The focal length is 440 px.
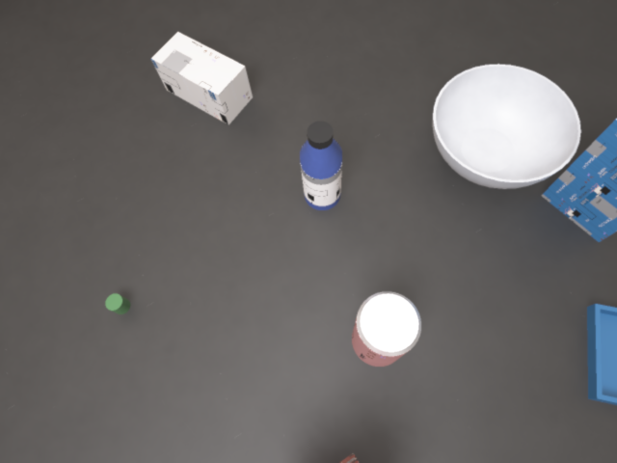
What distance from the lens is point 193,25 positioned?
0.781m

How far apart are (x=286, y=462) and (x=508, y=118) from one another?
56.8 centimetres

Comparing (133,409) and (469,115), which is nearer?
(133,409)

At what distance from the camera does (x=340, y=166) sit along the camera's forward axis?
0.548 m

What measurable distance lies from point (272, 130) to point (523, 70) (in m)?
0.372

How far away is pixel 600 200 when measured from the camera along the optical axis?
544 millimetres

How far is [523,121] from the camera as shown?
649mm

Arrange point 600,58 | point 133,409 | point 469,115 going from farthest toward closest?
1. point 600,58
2. point 469,115
3. point 133,409

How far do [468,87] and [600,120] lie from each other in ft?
0.701

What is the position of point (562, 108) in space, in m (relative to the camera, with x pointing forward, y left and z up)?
(0.604, -0.350, 0.169)

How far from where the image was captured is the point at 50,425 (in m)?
0.537

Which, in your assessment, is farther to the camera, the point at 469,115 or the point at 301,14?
the point at 301,14

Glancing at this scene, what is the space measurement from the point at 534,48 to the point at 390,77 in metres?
0.243

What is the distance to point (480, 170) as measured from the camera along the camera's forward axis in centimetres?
63.8

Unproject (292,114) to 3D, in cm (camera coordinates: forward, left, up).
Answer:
(69.7, 2.6, 18.7)

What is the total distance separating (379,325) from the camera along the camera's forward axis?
44.4 cm

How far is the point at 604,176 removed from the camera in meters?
0.516
